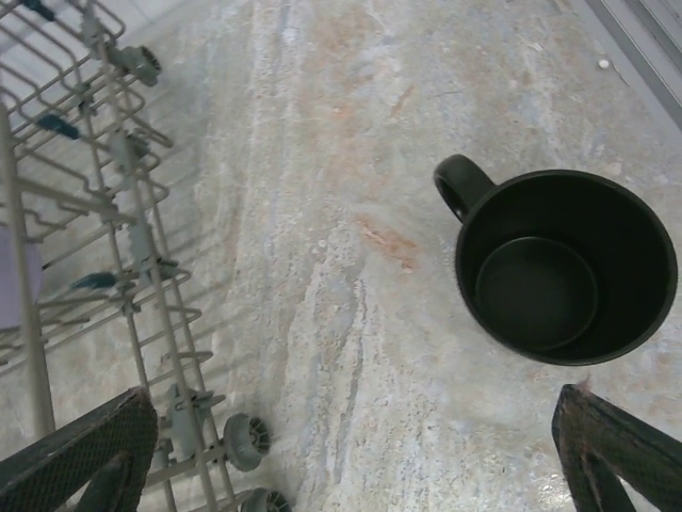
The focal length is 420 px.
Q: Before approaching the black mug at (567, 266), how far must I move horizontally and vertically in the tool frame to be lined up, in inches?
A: Shift 5.0 in to the right and 1.6 in down.
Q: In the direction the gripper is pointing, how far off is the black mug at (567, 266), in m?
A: Around 0.150 m to go.
